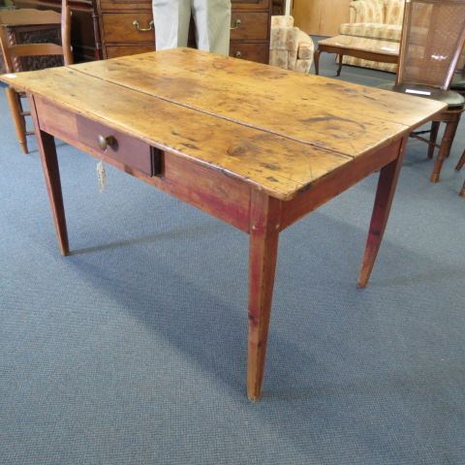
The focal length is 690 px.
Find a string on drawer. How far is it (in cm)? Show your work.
Location: (101, 175)
Endpoints: (102, 191), (105, 150)
Apparent span = √((105 − 102)² + (191 − 150)²) = 41 px
Real span ≈ 17.1 cm
Depth = focal length × real span ÷ apparent span = 690 × 17.1 ÷ 41 = 287.8 cm
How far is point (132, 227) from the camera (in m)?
3.704
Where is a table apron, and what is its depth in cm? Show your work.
Location: (171, 166)
Endpoints: (32, 104), (249, 210)
Apparent span = √((249 − 32)² + (210 − 104)²) = 242 px
Real span ≈ 85.1 cm
Depth = focal length × real span ÷ apparent span = 690 × 85.1 ÷ 242 = 242.6 cm
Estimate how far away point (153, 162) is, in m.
2.439
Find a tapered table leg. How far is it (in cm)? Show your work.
Location: (261, 284)
Endpoints: (253, 400), (264, 195)
Apparent span = √((264 − 253)² + (400 − 195)²) = 205 px
Real span ≈ 69.7 cm
Depth = focal length × real span ÷ apparent span = 690 × 69.7 ÷ 205 = 234.6 cm
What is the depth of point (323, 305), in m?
3.151
